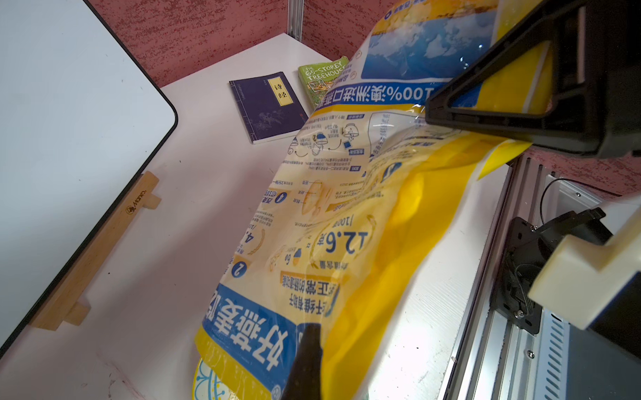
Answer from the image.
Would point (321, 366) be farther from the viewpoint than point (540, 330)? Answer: No.
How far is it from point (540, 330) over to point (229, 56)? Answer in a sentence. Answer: The Euclidean distance from point (540, 330) to point (229, 56) measures 840 millimeters.
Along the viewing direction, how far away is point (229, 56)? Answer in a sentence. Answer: Looking through the camera, point (229, 56) is about 629 millimeters away.
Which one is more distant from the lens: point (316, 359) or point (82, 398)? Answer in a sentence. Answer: Comparing how far point (316, 359) and point (82, 398) are from the camera, the farther is point (82, 398).
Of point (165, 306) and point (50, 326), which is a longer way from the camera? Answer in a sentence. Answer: Comparing how far point (165, 306) and point (50, 326) are from the camera, the farther is point (165, 306).
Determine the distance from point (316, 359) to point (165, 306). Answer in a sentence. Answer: distance from point (316, 359) to point (165, 306) is roughly 316 millimeters
